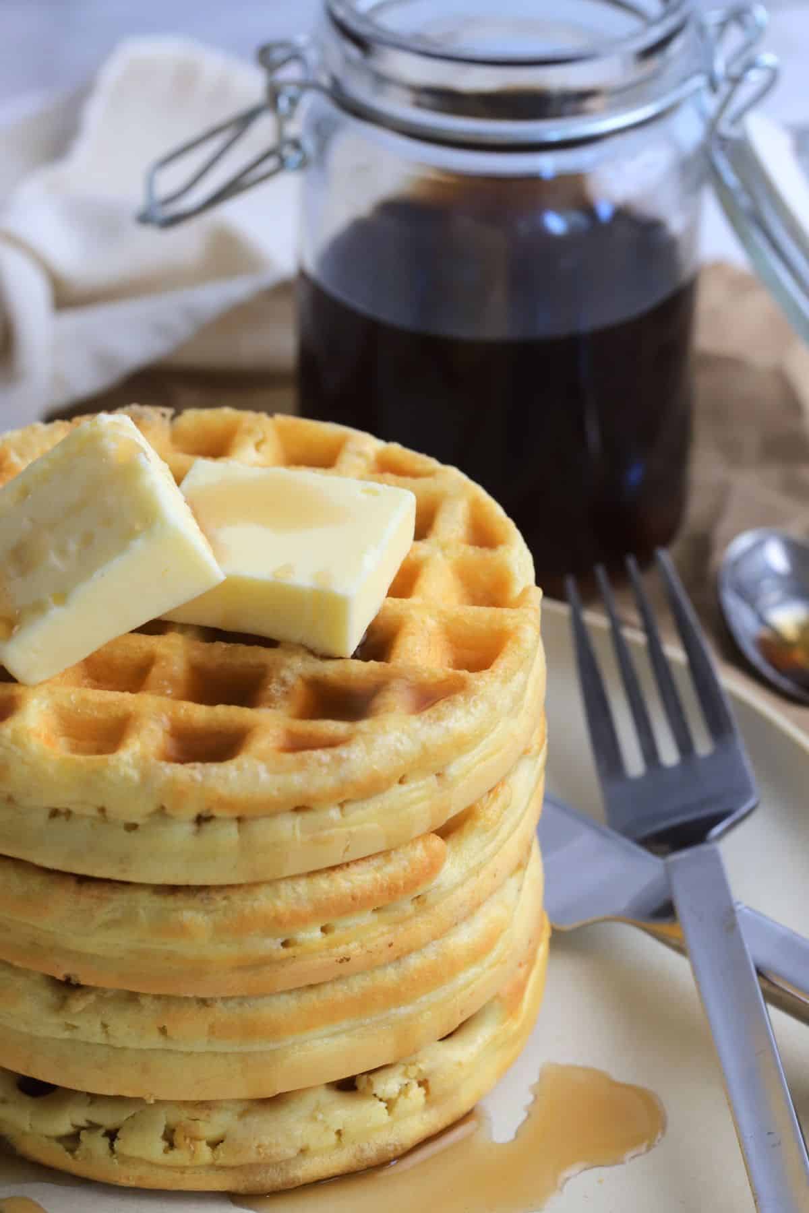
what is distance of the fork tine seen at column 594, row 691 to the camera 0.461m
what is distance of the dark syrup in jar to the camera 0.488m
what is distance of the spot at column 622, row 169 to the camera 0.494m
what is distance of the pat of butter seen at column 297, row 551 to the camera 0.367m
